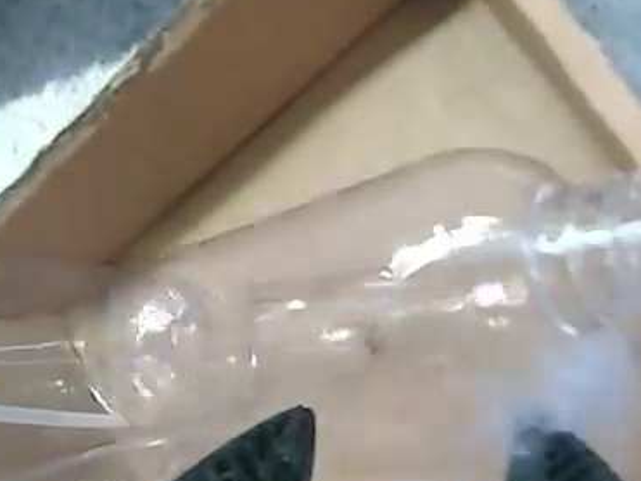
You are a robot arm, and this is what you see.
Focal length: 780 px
**Question:** Is the surface at (603, 433) located more distant from the camera compared to the surface at (337, 293)?
**Answer:** No

**Question:** the depth at the surface at (436, 80)?
**Answer:** 0.167 m

**Question:** which one is more distant the surface at (87, 205) or the surface at (558, 54)
**Answer:** The surface at (87, 205)

**Question:** If I'm looking through this camera, how far away is the surface at (152, 324)?
**Answer:** 0.201 m

**Question:** Compute the depth of the surface at (424, 348) in camera coordinates.
**Answer:** 0.161 m

**Question:** How distant is the surface at (87, 205) from the surface at (152, 324)?
**Answer:** 0.036 m

